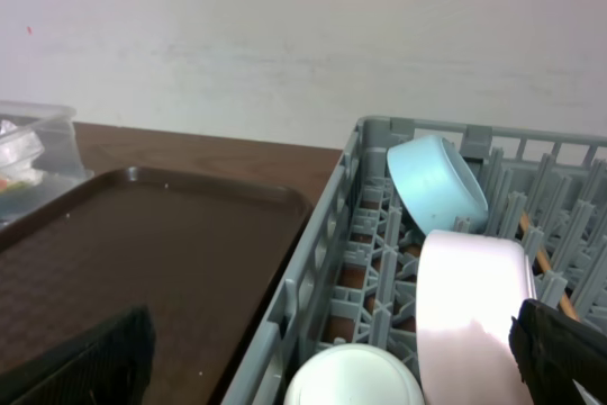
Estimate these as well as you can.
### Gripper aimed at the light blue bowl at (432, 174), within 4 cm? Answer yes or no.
no

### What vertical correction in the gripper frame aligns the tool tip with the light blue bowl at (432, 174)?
4.0 cm down

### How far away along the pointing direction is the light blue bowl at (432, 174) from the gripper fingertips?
approximately 22.7 cm

